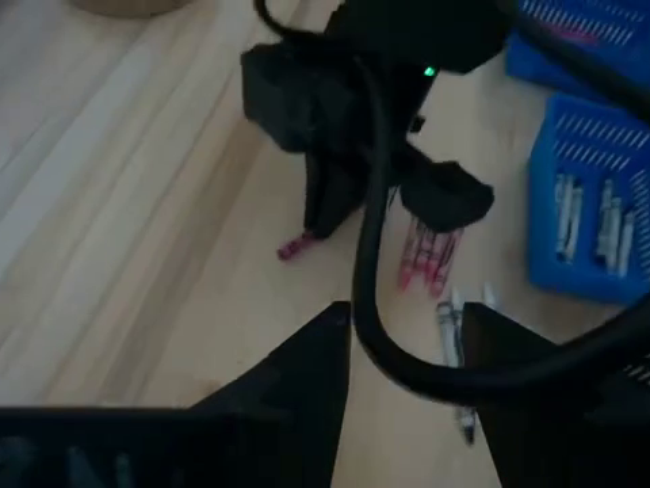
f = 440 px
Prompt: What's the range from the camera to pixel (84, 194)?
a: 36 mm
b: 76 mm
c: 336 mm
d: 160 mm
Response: c

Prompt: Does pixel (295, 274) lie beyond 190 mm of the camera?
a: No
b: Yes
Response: b

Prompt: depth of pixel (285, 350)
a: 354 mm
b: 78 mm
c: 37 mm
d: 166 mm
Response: b

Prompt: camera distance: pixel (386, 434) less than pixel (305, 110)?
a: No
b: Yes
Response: a

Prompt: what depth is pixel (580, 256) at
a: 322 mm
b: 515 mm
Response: a

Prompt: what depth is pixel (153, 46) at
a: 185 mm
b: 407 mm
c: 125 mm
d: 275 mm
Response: b

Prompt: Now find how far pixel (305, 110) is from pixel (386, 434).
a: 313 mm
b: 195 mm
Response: b

